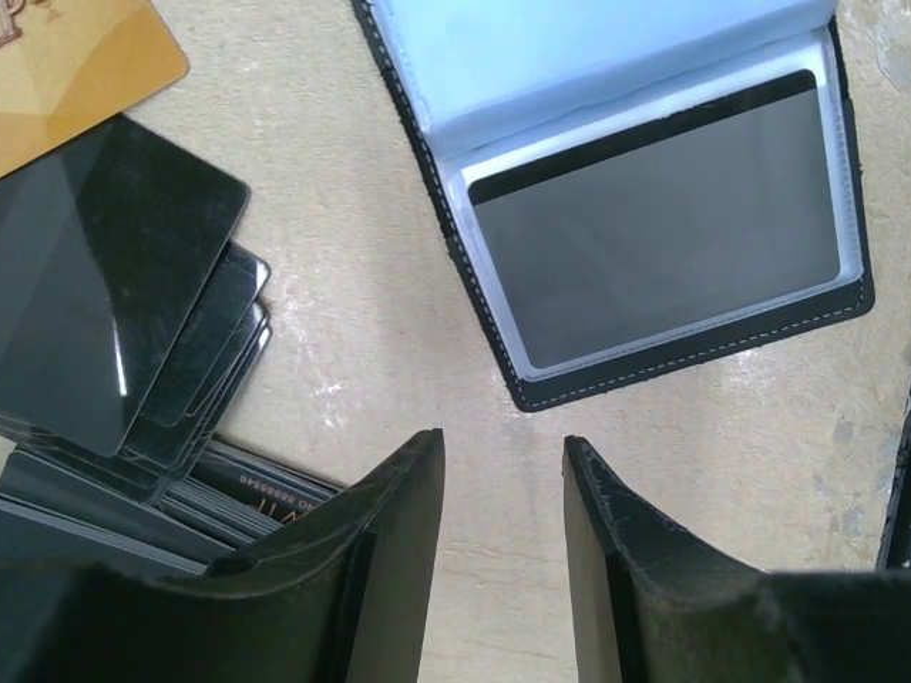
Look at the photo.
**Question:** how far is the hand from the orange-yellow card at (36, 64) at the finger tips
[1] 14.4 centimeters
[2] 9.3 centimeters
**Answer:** 1

